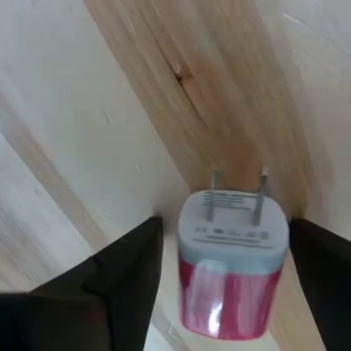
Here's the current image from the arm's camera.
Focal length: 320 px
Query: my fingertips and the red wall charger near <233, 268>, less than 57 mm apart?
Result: yes
